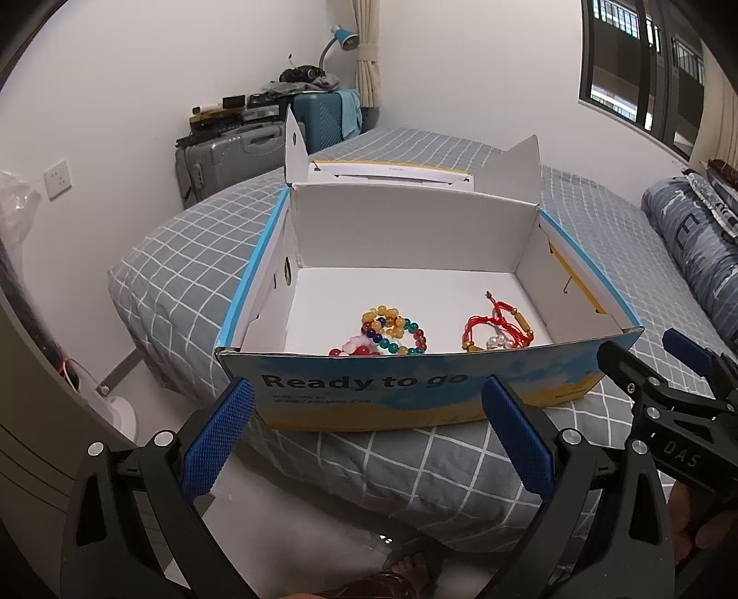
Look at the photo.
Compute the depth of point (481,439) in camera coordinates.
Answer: about 21.5 centimeters
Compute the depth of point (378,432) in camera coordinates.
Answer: about 22.6 centimeters
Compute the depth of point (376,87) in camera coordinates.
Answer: about 106.5 centimeters
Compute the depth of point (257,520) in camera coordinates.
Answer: about 54.8 centimeters
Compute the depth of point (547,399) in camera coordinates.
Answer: about 22.1 centimeters
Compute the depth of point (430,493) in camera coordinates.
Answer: about 20.6 centimeters
